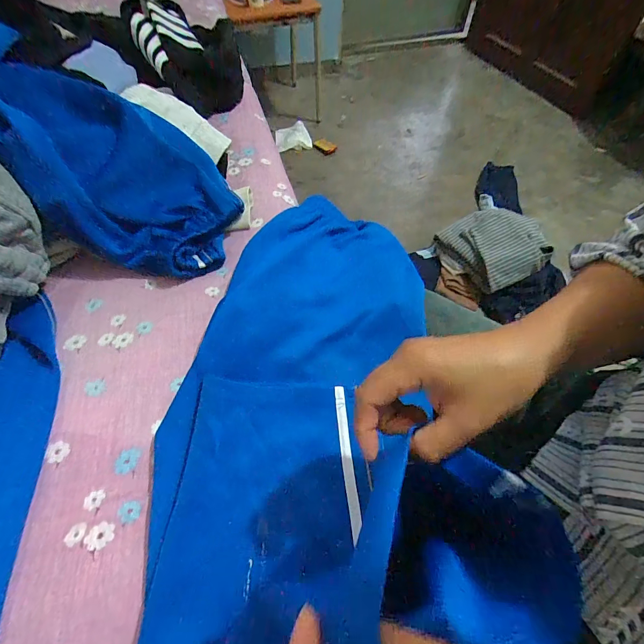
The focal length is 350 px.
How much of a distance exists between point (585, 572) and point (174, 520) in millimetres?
335

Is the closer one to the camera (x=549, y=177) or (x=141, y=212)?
(x=141, y=212)

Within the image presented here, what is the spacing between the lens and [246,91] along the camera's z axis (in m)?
0.81

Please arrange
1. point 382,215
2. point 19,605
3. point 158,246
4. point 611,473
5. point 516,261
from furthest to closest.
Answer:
point 382,215 > point 516,261 > point 158,246 > point 19,605 > point 611,473

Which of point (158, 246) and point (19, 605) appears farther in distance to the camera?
point (158, 246)

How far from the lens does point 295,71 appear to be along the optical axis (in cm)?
188.8

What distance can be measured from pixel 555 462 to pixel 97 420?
0.48 metres

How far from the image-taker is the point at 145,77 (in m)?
0.70

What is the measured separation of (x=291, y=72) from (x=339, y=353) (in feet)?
6.53

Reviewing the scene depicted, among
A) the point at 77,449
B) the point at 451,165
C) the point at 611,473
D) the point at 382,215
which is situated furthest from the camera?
the point at 451,165

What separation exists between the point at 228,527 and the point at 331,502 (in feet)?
0.33

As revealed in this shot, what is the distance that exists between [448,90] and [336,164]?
120.6 cm

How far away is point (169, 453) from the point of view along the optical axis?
371 millimetres

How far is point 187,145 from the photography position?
51.9 cm

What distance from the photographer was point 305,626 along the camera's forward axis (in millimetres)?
139

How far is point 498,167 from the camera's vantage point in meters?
1.54

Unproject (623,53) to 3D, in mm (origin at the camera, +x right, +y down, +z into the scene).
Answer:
(1336, -1191, 1564)

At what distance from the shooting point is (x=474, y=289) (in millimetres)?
1123

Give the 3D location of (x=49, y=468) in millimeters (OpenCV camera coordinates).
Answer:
(-285, 154, 369)

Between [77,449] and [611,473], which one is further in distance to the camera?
[77,449]

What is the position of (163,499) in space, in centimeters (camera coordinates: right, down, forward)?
(-15.6, 17.5, 34.7)

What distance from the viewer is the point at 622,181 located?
1.41 m

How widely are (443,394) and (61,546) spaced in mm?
375
